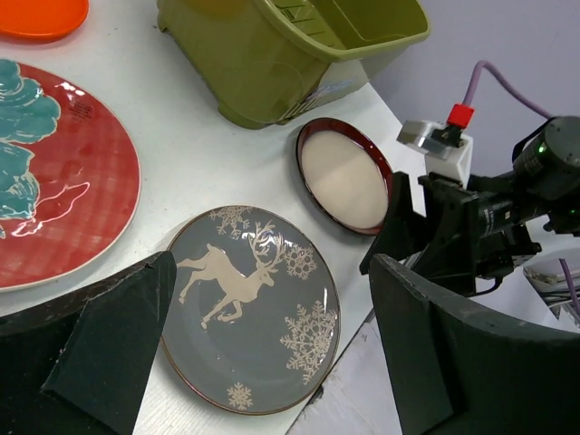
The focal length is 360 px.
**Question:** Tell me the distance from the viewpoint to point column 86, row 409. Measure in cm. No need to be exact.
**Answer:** I'd estimate 9 centimeters.

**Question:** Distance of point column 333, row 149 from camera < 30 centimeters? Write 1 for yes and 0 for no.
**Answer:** 0

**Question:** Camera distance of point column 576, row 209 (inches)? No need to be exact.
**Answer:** About 14 inches.

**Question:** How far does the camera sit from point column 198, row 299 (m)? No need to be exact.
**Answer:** Roughly 0.35 meters.

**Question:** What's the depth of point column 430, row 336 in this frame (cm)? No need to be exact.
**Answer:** It's 9 centimeters away.

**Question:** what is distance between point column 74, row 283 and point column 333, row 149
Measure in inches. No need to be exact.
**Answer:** Approximately 16 inches.

